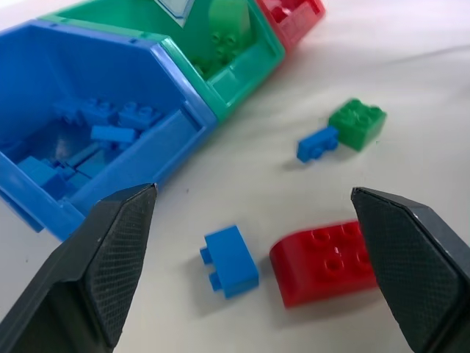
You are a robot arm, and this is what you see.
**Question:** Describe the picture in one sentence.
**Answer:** Two dark gripper fingers reach over a pale surface with blue, red and green toy bricks, beside a row of blue, green and red bins holding more bricks.

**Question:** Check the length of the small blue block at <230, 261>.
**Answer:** 35mm.

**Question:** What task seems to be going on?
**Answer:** Sorting bricks by colour into bins

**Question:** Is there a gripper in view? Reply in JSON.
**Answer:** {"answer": "yes"}

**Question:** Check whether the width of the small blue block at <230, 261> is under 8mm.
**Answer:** No.

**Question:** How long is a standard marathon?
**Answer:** A standard marathon is about 42.2 kilometres long.

